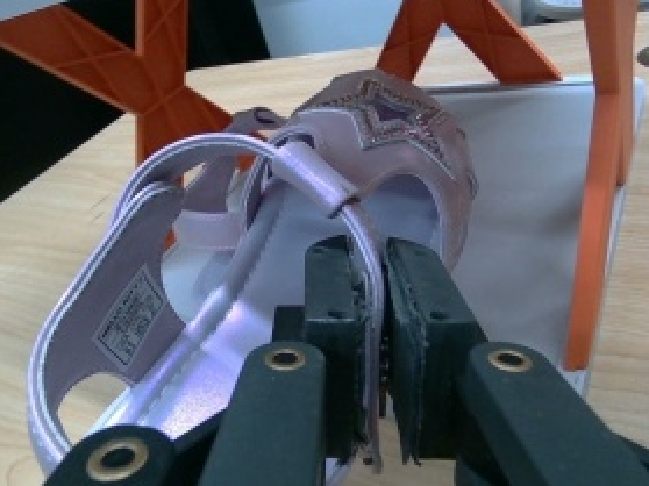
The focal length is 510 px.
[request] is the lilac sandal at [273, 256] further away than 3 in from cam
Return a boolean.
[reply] True
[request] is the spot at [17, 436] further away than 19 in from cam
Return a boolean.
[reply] False
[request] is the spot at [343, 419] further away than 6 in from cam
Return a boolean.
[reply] False
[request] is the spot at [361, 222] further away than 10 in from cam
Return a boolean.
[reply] False
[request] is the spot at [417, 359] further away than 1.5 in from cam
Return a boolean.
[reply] True
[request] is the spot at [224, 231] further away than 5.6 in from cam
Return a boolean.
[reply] True
